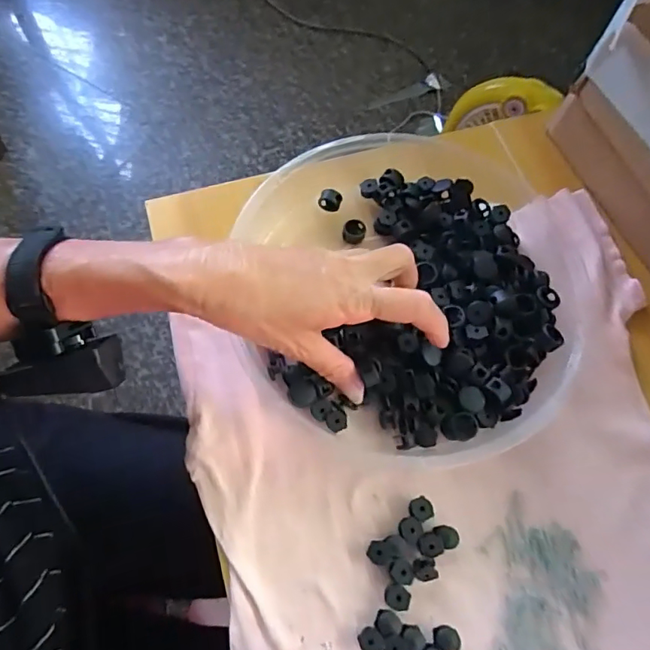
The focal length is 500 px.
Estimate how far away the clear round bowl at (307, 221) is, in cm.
35.0
